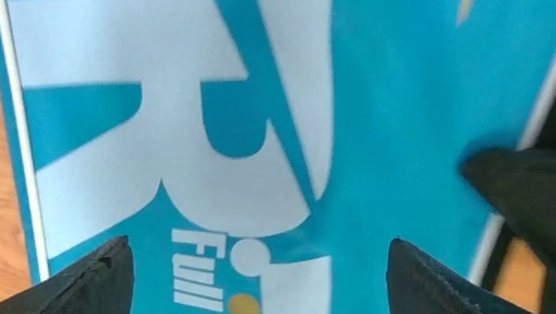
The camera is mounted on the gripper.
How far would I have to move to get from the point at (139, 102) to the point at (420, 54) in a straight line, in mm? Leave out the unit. 104
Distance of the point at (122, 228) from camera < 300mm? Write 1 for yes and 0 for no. 1
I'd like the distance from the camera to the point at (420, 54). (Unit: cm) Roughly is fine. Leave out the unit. 20
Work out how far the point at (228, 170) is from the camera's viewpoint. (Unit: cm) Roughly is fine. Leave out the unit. 20
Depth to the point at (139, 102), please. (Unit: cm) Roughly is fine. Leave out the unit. 19
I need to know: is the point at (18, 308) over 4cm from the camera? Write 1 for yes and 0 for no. 1
